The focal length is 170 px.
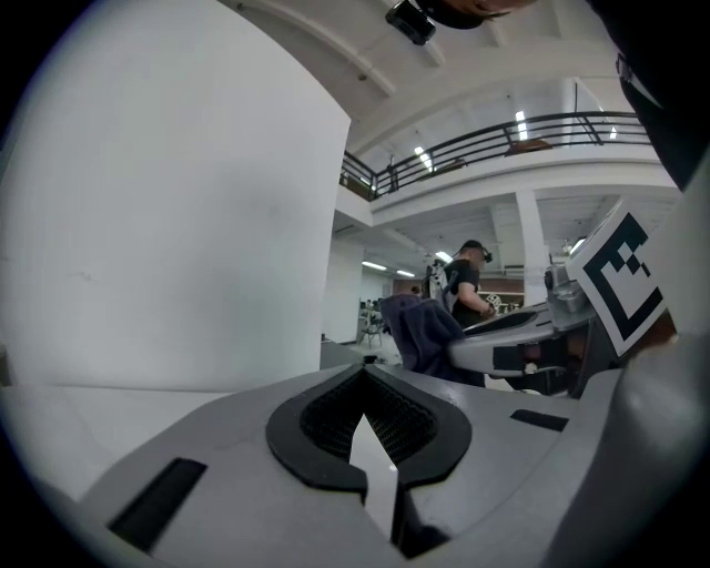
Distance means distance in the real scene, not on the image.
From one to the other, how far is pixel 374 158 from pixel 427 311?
4.312 m

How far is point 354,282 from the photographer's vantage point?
13.936ft

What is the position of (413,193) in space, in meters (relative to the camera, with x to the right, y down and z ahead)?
(0.805, -1.352, 2.308)

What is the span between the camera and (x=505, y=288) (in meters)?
4.265

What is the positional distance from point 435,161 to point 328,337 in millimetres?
4192

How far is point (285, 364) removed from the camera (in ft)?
1.662

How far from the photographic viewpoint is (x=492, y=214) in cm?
217.8

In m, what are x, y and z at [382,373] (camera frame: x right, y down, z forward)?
(0.013, 0.054, 0.093)

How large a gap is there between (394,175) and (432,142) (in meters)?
1.039

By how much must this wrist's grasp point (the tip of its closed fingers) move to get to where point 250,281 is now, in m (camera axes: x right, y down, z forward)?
(-0.332, -0.058, 0.334)

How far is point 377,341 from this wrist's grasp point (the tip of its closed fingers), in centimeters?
458.7

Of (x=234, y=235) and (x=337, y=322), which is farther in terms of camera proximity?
(x=337, y=322)

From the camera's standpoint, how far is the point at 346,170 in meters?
2.711

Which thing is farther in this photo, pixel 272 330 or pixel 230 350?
pixel 272 330

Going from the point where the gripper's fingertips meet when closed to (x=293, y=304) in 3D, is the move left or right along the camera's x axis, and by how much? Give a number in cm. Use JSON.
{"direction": "left", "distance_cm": 23.2}

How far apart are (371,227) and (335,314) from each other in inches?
82.45

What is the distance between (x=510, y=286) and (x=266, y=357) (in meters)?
6.161

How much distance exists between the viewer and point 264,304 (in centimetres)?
47.3

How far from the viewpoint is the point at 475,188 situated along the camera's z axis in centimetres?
168.4

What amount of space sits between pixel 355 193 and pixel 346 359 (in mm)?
2869

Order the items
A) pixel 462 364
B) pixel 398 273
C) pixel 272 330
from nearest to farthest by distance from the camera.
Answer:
pixel 462 364 < pixel 272 330 < pixel 398 273

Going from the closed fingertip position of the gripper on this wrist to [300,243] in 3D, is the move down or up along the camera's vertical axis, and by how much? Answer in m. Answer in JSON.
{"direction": "up", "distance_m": 0.190}

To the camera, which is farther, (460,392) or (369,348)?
(369,348)

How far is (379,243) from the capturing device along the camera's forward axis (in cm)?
409.9

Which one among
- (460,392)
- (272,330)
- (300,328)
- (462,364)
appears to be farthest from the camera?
(300,328)

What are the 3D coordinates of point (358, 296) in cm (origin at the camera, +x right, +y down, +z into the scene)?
(-2.9, 36.6, 433.2)

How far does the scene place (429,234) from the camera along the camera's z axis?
3567mm
